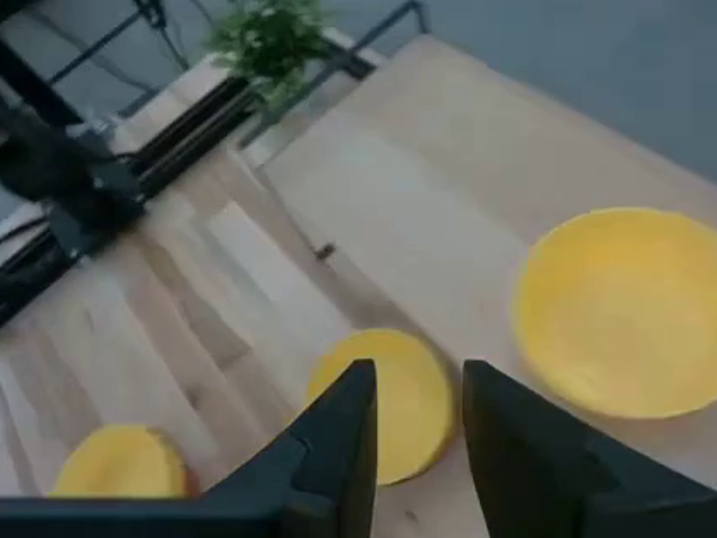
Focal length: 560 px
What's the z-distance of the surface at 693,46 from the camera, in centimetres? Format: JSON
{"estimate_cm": 167.5}
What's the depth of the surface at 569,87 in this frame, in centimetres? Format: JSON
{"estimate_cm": 175.1}
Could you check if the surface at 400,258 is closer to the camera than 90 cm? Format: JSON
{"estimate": true}
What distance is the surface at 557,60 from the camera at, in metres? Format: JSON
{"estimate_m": 1.825}
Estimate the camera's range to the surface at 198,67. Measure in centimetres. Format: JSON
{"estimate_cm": 84.2}
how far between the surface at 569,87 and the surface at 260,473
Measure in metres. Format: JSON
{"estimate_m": 1.915}
